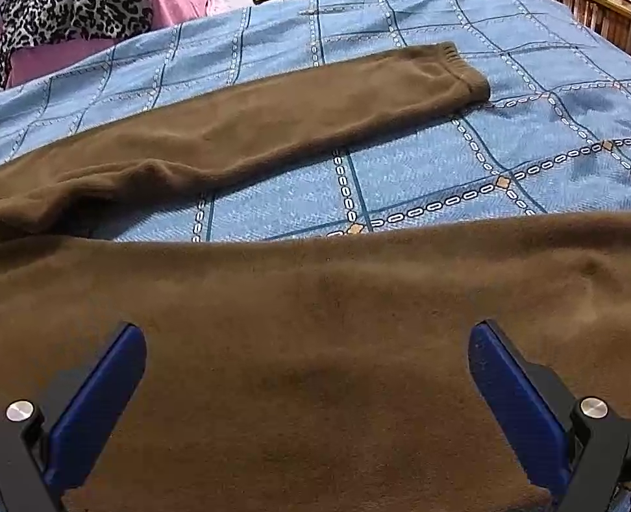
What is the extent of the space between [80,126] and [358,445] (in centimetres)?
56.9

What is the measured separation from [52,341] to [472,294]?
0.976ft

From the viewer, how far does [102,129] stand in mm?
478

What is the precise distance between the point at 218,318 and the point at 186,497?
11.5 cm

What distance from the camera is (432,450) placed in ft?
0.58

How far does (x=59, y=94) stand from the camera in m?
0.58

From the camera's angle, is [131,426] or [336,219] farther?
[336,219]

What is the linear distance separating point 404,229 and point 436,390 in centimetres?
11.0

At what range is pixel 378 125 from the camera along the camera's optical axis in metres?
0.38

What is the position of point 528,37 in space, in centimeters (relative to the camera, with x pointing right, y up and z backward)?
(33.1, 32.3, -47.9)

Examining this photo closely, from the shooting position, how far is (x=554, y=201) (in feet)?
0.88

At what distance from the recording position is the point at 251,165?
14.28 inches

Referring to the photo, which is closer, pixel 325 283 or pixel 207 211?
pixel 325 283

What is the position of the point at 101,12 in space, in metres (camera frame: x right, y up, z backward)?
(-0.599, 0.665, -0.839)

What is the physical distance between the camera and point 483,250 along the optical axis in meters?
0.24

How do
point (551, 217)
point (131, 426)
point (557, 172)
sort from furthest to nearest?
point (557, 172) > point (551, 217) > point (131, 426)

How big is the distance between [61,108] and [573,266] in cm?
74.5

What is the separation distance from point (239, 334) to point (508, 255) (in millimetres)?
176

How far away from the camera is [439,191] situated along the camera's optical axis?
1.010 feet

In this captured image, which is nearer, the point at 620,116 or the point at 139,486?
the point at 139,486

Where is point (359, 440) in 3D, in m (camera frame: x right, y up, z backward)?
(0.023, -0.095, -0.188)

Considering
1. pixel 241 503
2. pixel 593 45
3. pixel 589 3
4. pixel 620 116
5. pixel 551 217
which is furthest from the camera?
pixel 589 3

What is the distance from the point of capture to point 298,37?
0.56 m
